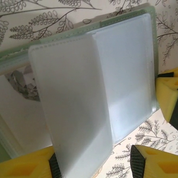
finger-to-frosted sleeve at <73, 111> gap ... 3 centimetres
